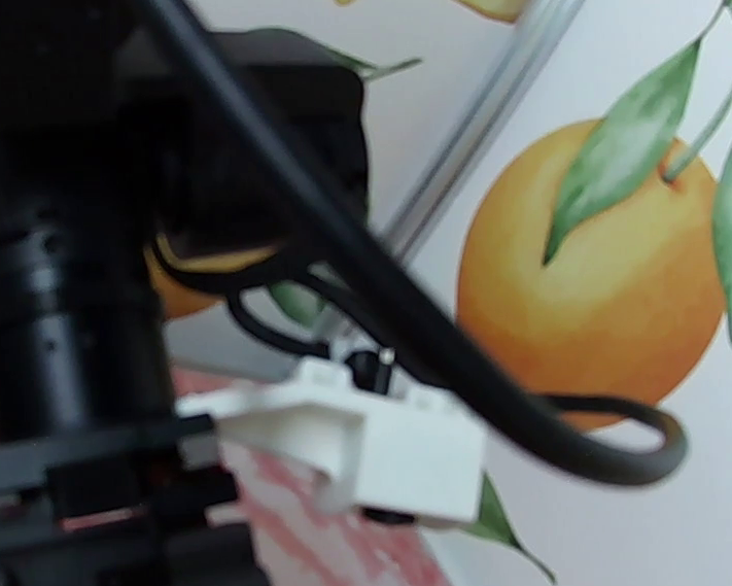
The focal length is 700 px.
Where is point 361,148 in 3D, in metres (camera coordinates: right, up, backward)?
(-0.001, 0.044, -0.208)

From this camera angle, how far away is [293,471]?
0.561 meters

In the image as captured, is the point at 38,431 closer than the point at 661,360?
Yes

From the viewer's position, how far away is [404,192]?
0.703 meters

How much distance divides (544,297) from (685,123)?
20.3cm

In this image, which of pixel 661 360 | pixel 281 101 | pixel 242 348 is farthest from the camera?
pixel 242 348

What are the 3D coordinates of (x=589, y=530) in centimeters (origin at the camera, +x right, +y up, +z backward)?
(18.8, -18.9, -51.2)

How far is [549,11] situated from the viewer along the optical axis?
0.620m

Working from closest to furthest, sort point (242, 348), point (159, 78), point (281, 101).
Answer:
point (159, 78)
point (281, 101)
point (242, 348)

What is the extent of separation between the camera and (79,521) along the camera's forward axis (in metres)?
0.127

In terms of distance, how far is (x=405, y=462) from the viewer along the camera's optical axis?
18.8 centimetres

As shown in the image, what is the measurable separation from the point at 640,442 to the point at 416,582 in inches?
8.42

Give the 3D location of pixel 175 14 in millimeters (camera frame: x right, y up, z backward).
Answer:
(-21, 33, -73)

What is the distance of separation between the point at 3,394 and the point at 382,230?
1.916 ft

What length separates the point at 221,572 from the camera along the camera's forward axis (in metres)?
0.139

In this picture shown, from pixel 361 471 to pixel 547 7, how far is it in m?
0.580

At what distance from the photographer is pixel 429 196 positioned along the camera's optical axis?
27.18 inches

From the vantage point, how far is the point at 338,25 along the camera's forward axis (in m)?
0.555

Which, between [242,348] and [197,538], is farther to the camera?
[242,348]

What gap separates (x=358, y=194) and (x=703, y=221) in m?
0.404

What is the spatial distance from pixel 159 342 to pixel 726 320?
1.470ft

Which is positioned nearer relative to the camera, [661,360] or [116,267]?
[116,267]

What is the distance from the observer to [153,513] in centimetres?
14.0
